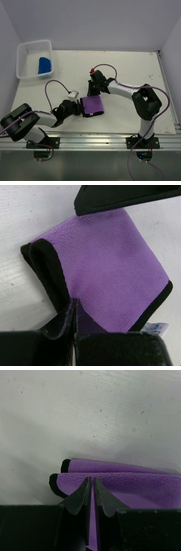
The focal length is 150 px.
please estimate depth for the surface at (170, 221) Answer: Around 0.28 metres
Would you say the towel at (111, 271) sits under 0.1 metres away from the camera? Answer: No
How far apart are the surface at (0, 324) and the towel at (111, 271) in real space, point to point? Answer: Around 0.12 metres
How much farther into the scene does the surface at (160, 211) lie than the surface at (9, 283)? Answer: Around 0.14 metres
Give me the depth of the surface at (67, 325). Answer: Around 0.08 metres
